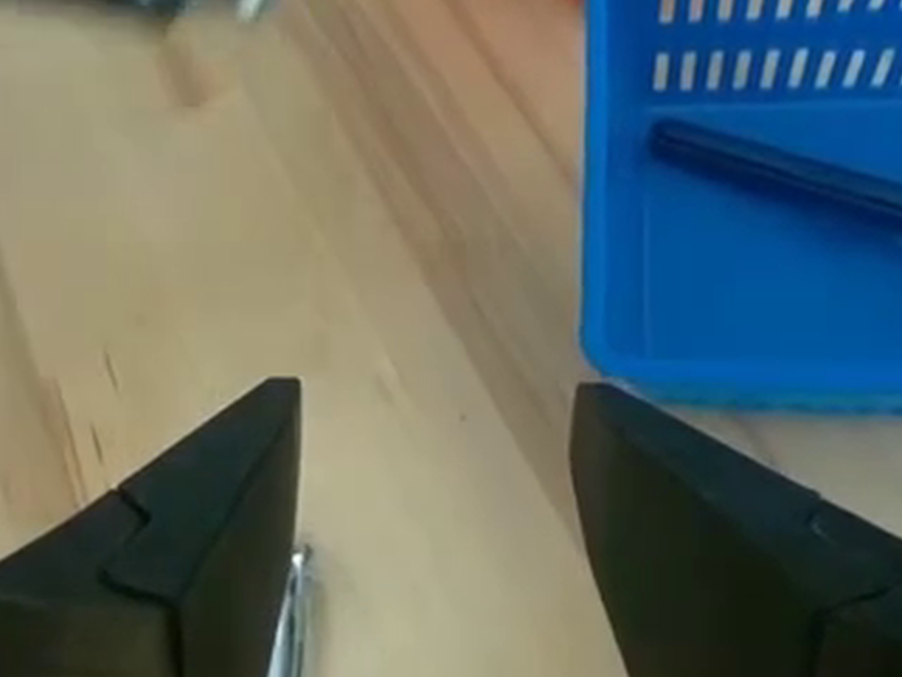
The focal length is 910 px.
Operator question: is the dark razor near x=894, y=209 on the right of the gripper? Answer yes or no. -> yes
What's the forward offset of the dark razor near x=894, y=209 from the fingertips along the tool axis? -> 4.5in
